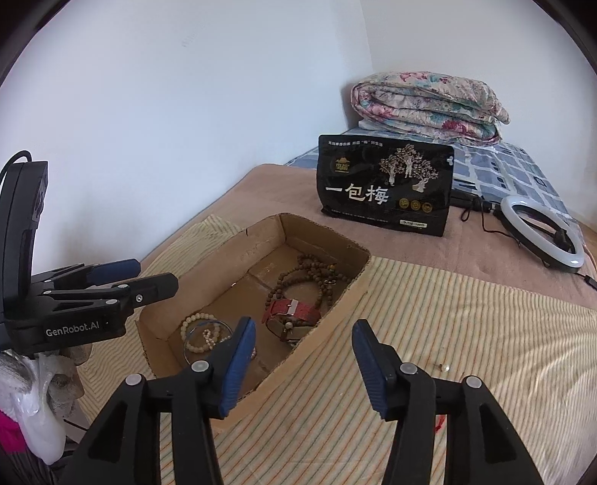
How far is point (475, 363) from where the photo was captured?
0.579ft

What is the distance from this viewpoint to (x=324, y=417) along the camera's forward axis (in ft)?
0.578

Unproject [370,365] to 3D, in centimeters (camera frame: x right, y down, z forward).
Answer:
(2.8, 4.8, 8.0)

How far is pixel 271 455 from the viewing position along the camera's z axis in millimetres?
151

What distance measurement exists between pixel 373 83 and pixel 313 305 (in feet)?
3.328

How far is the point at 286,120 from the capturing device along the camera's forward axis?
28.44 inches

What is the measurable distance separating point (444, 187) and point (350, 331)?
259mm

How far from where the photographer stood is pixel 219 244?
418 millimetres

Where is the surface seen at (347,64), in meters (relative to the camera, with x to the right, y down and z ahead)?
(0.240, -0.911, 0.916)

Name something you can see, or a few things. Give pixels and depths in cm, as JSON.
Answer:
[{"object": "red-strapped watch", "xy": [295, 310], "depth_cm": 21.3}, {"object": "striped cloth", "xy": [451, 320], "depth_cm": 22.6}, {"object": "cardboard box", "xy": [261, 236], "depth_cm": 34.8}, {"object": "black snack bag", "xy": [386, 187], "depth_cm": 36.5}, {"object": "small pearl stud", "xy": [444, 368], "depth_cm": 18.4}]

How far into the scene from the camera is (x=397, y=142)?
323mm

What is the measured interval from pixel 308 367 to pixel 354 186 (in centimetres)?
29.6

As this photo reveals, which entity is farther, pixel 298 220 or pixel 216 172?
pixel 216 172

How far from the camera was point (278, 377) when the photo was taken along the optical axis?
0.606ft

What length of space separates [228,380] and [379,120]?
1148mm

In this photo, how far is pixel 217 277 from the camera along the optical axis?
0.311 metres

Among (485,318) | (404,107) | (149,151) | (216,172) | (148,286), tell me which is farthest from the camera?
(404,107)

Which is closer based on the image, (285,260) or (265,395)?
(265,395)
